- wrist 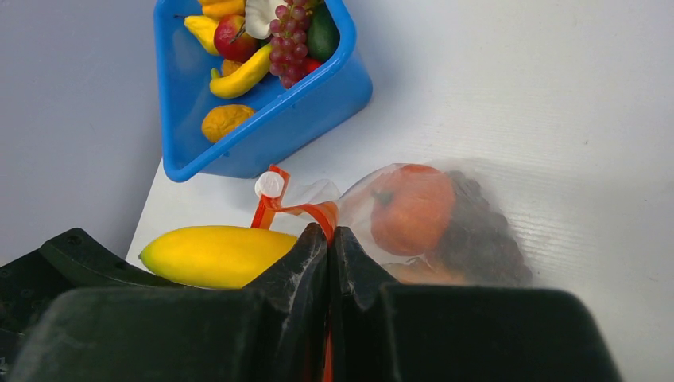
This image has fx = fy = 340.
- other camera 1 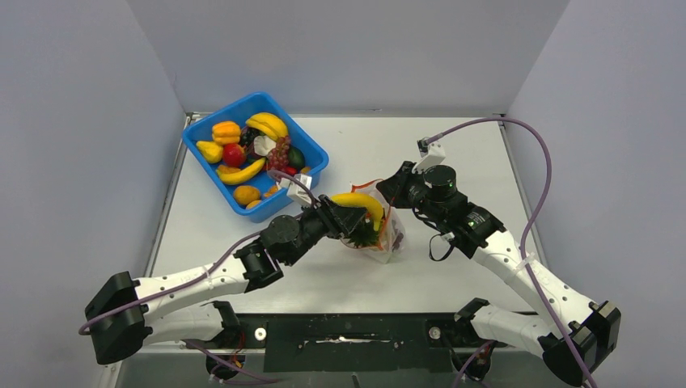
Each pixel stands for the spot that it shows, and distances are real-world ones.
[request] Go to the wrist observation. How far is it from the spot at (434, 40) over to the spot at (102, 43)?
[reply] Straight line: 58.4 cm.
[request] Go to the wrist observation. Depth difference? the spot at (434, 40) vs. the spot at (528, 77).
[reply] Just about 7.1 cm.
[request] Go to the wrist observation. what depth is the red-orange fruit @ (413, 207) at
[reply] The red-orange fruit @ (413, 207) sits about 32.5 cm away.
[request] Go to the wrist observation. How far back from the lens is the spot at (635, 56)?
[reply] About 31.5 cm from the camera.
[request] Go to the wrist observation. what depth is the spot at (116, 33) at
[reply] Looks like 62.8 cm.
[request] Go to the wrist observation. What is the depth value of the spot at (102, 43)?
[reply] I'd estimate 61.6 cm.
